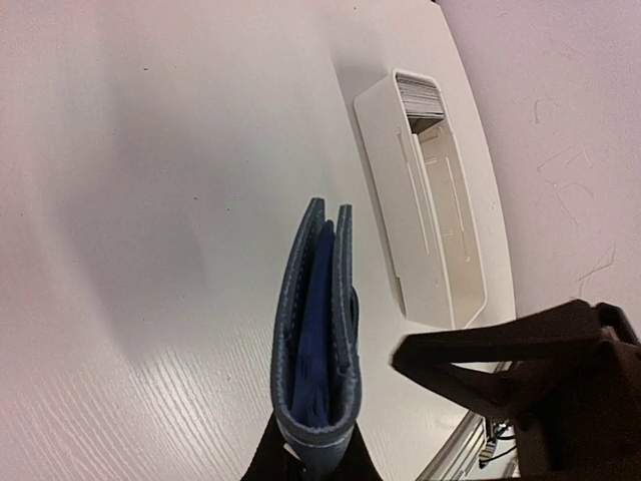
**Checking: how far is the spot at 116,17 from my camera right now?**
Around 7.3 inches

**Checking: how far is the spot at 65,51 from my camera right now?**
Around 6.4 inches

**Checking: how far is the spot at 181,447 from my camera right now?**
Around 7.5 inches

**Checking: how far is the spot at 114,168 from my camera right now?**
Around 7.3 inches

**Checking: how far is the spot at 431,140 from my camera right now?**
Around 14.5 inches

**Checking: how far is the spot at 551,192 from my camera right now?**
Around 21.6 inches

